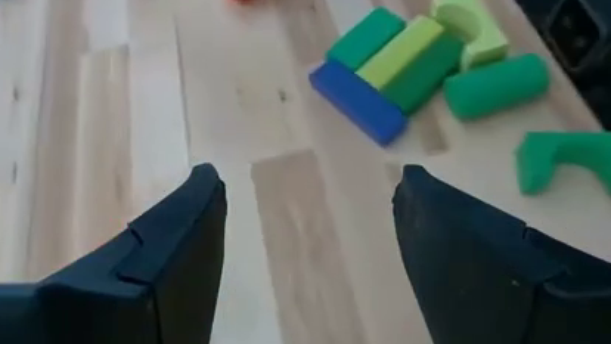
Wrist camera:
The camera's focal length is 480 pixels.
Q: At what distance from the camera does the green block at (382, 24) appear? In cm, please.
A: 36.8 cm.
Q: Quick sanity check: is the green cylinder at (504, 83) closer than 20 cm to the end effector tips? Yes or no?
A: No.
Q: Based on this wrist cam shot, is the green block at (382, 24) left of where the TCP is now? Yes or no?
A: No.
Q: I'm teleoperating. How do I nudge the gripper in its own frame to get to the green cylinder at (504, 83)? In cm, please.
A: 14.5 cm to the right, 3.5 cm down and 20.1 cm forward.
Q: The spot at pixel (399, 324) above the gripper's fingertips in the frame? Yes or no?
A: No.
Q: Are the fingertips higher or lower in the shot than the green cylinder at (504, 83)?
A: Lower.
